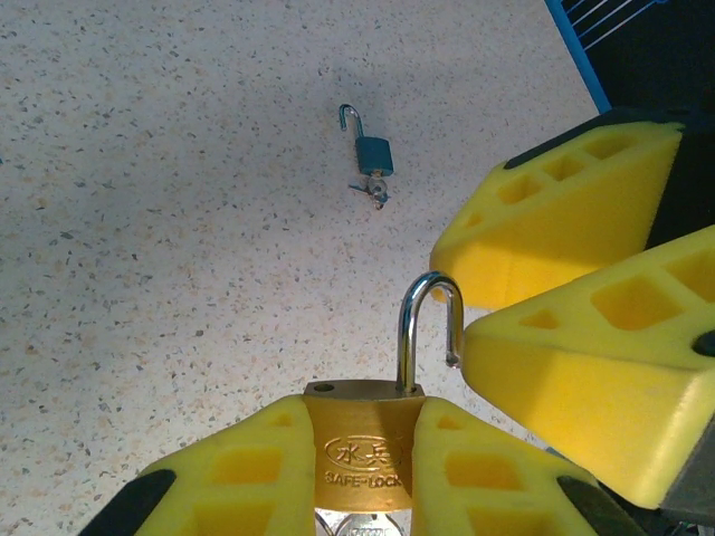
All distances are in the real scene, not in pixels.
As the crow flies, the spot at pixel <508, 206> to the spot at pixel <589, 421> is 2.1 inches.
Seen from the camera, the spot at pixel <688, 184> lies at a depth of 4.0 inches.
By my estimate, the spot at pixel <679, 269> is 2.9 inches from the camera.
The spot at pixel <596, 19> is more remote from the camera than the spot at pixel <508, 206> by 17.9 inches.
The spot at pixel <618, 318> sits 3.0 inches from the camera.
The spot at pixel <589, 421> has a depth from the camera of 2.8 inches.
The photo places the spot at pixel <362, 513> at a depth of 3.1 inches.
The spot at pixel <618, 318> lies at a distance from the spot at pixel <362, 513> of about 2.3 inches.
